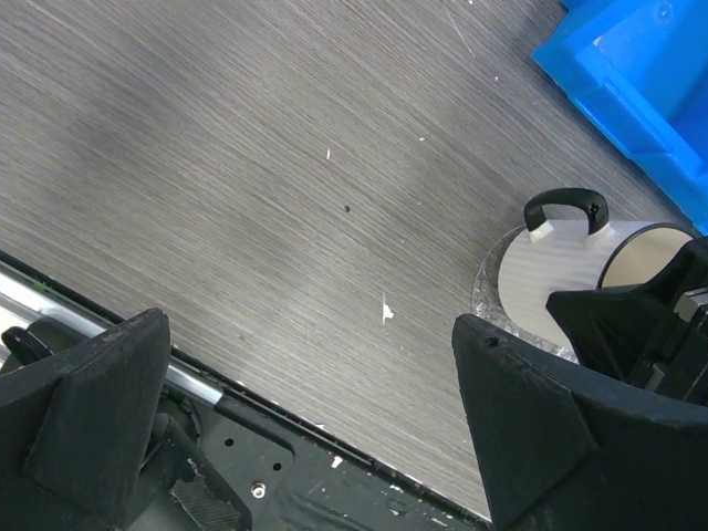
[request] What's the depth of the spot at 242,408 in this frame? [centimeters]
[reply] 33.5 centimeters
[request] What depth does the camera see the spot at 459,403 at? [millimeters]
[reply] 385 millimeters
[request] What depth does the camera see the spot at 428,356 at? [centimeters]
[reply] 37.2 centimeters
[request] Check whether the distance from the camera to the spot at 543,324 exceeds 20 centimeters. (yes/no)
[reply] yes
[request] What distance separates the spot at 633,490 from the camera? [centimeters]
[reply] 6.8 centimeters
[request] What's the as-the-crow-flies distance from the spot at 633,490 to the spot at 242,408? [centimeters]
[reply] 30.0 centimeters
